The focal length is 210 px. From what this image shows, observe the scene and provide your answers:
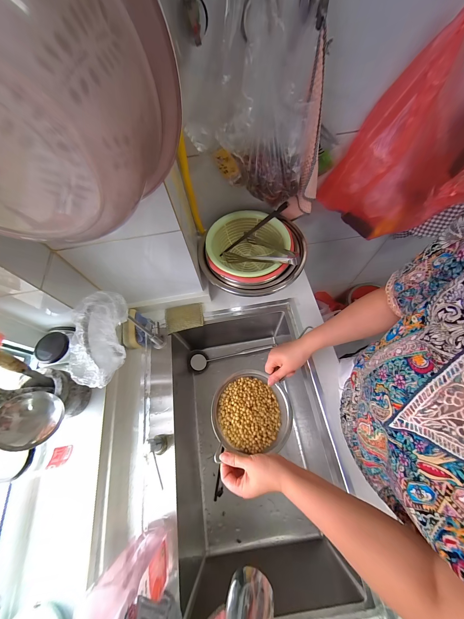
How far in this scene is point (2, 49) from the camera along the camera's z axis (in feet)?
0.420

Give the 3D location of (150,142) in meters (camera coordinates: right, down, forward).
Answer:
(-0.105, -0.214, 0.274)

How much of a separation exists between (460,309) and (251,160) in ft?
1.590

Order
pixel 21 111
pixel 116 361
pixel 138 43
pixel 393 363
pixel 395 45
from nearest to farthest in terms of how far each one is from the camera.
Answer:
pixel 21 111, pixel 138 43, pixel 393 363, pixel 116 361, pixel 395 45

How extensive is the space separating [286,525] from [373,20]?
1114 millimetres

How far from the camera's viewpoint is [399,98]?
46.2cm

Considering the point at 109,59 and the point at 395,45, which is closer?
the point at 109,59

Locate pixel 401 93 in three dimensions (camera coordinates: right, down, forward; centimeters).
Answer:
(36.1, -46.0, 45.6)

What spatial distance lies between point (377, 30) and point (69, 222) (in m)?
0.593

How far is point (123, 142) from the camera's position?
0.187m

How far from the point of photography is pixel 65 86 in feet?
0.480

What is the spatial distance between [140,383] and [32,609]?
0.395 meters

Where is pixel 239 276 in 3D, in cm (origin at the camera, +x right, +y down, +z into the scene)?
(2.0, -8.8, 58.0)

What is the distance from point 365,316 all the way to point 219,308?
0.398 m

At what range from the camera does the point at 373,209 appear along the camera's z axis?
67.0 centimetres

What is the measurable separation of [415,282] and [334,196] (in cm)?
45.0

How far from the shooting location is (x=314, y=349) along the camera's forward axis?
47.3cm

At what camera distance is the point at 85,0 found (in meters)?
0.146

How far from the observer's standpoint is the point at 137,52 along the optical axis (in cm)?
19.4

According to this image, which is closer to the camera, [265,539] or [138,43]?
[138,43]

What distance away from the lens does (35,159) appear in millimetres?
186

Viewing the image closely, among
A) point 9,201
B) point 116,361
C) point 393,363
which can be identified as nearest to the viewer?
point 9,201

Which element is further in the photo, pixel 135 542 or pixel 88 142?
pixel 135 542
